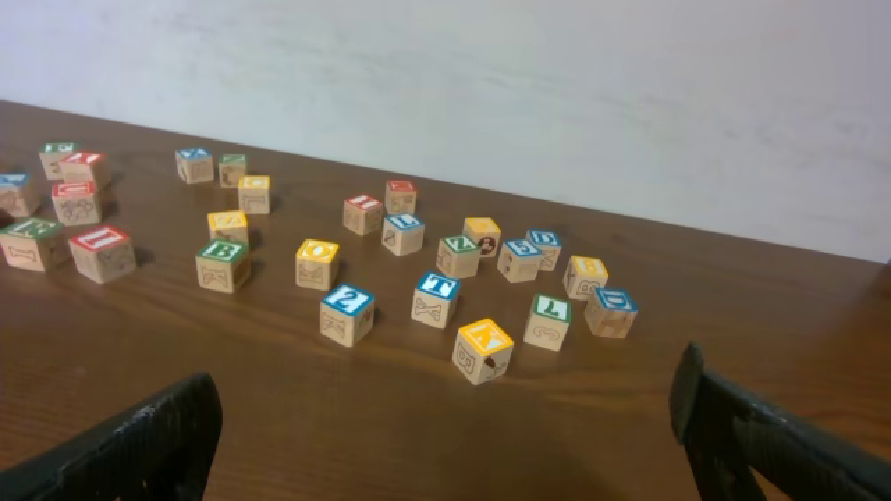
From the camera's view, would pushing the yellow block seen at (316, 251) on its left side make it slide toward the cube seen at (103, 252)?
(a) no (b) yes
(a) no
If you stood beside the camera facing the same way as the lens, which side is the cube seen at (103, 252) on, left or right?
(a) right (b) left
(b) left
